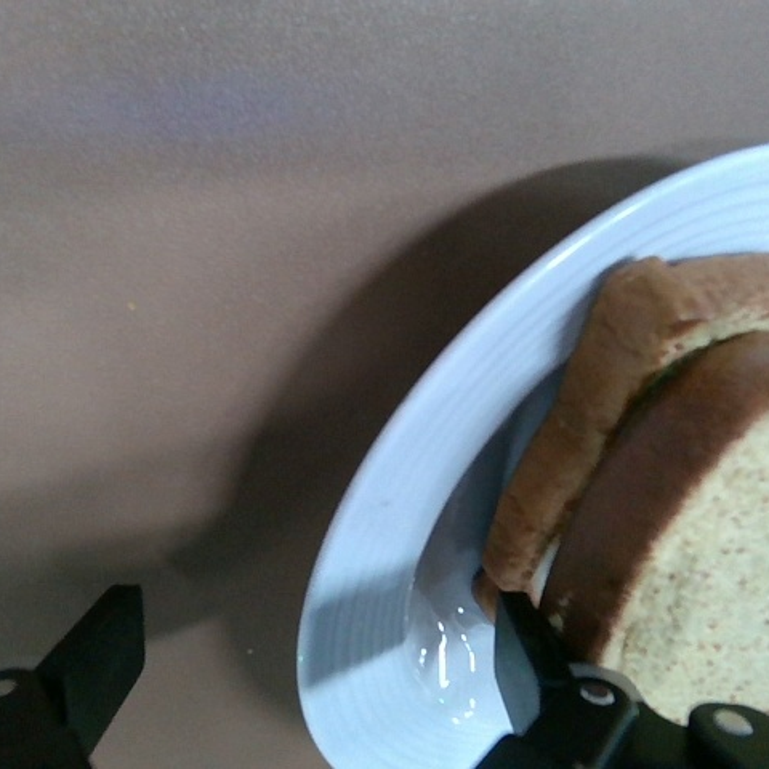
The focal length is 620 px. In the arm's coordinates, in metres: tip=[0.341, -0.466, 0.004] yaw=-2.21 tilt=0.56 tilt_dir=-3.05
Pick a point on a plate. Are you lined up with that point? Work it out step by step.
Plate: at (394, 644)
Where the gripper would land: (320, 626)
Error right in the image ~ 0.016 m
Error up in the image ~ -0.002 m
Image right, in the arm's axes = (cos(yaw), sin(yaw)) = (cos(-2.21), sin(-2.21)) = (-0.597, -0.803)
Image up, in the arm's axes = (-sin(yaw), cos(yaw)) = (0.803, -0.597)
Move = error right * image right + error up * image up = 0.016 * (-0.597, -0.803) + (-0.002) * (0.803, -0.597) = (-0.011, -0.012) m
Goal = tip + move = (0.341, -0.466) + (-0.011, -0.012) = (0.330, -0.478) m
Distance to move = sqrt((-0.011)**2 + (-0.012)**2) = 0.016 m
Lined up (within 0.02 m)? 0.016 < 0.02, so yes
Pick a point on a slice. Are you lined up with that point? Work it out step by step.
Slice: at (708, 575)
Where the gripper would land: (320, 626)
Error right in the image ~ 0.063 m
Error up in the image ~ 0.043 m
Image right, in the arm's axes = (cos(yaw), sin(yaw)) = (cos(-2.21), sin(-2.21)) = (-0.597, -0.803)
Image up, in the arm's axes = (-sin(yaw), cos(yaw)) = (0.803, -0.597)
Move = error right * image right + error up * image up = 0.063 * (-0.597, -0.803) + 0.043 * (0.803, -0.597) = (-0.003, -0.076) m
Goal = tip + move = (0.341, -0.466) + (-0.003, -0.076) = (0.338, -0.542) m
Distance to move = sqrt((-0.003)**2 + (-0.076)**2) = 0.076 m
Lined up (within 0.02 m)? 0.076 >= 0.02, so no
